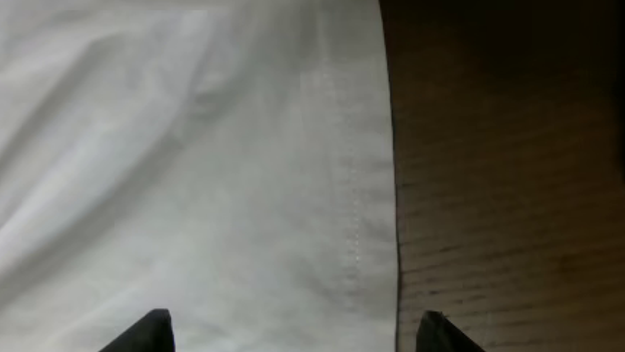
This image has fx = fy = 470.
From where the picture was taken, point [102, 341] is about 21 cm away.
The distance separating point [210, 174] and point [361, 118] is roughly 6 cm.
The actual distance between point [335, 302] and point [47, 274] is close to 13 cm.
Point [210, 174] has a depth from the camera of 17 cm.
